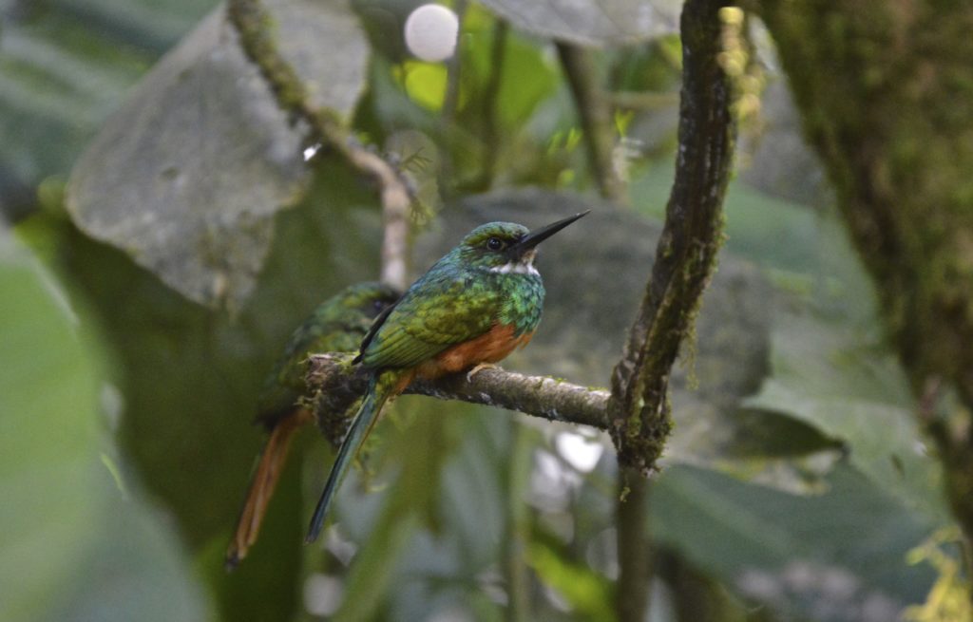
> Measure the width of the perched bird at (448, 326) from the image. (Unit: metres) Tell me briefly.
Close to 0.052 m.
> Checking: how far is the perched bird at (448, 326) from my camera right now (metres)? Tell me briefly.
Somewhere near 0.833 m.
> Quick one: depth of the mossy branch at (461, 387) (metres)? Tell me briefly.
Maybe 0.779 m.
